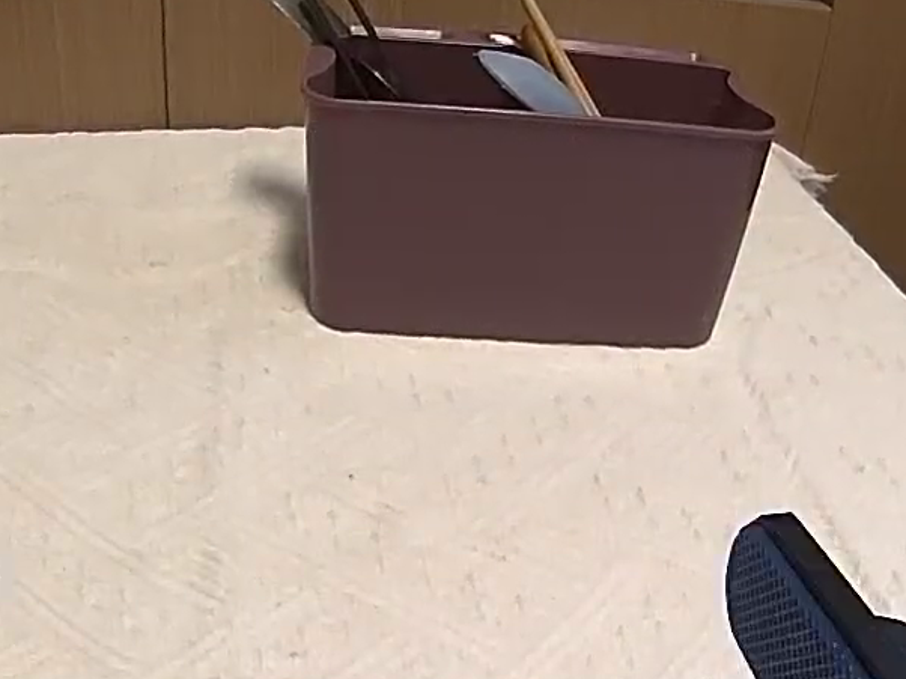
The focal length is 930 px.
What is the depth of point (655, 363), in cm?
37.4
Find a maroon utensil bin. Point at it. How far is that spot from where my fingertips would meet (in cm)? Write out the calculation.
Where the fingertips would meet: pixel (354, 489), depth ≈ 13.1 cm
Maroon utensil bin: pixel (465, 211), depth ≈ 35.2 cm
Ahead = object depth - fingertip depth = 35.2 - 13.1 = 22.1 cm
Right of the fingertips ≈ 4.2 cm
Down from the fingertips ≈ -4.9 cm
Straight-line distance = sqrt(ahead^2 + right^2 + down^2) = sqrt(22.1^2 + 4.2^2 + (-4.9)^2) = 23.0 cm
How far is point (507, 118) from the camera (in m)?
0.33
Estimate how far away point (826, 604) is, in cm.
8.5
